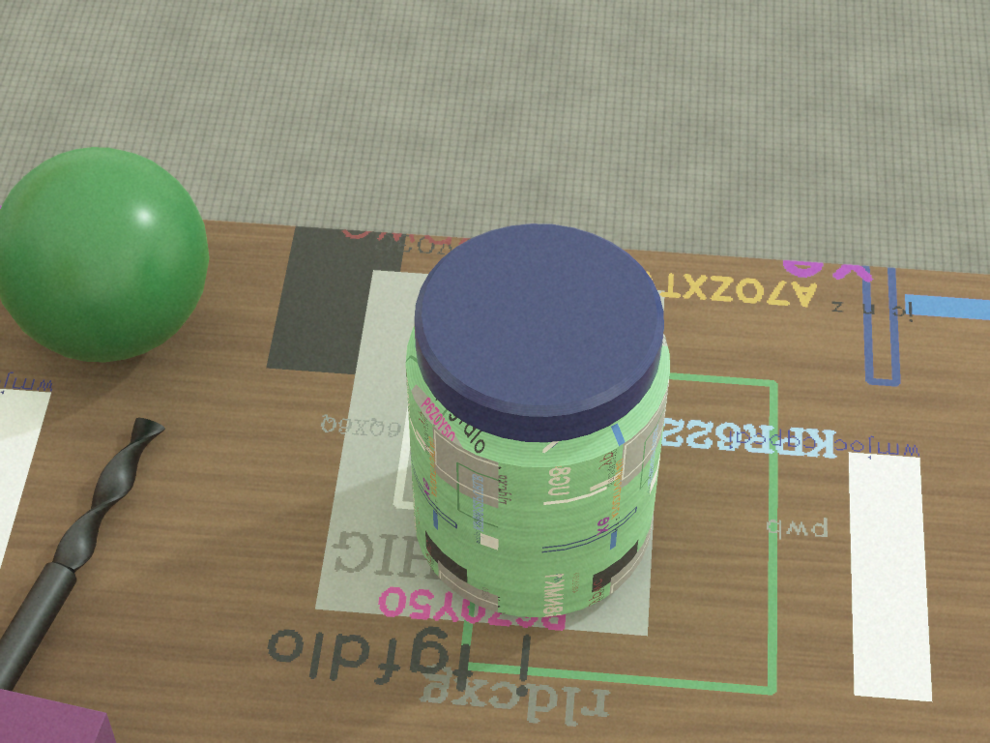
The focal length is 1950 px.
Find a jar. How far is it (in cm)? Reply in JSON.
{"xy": [536, 417], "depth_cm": 48.9}
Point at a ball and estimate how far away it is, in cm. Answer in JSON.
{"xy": [101, 254], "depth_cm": 57.5}
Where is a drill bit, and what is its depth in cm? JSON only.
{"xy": [70, 558], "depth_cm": 57.0}
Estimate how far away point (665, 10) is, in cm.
212.2
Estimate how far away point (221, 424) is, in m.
0.610
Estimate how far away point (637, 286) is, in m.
0.512
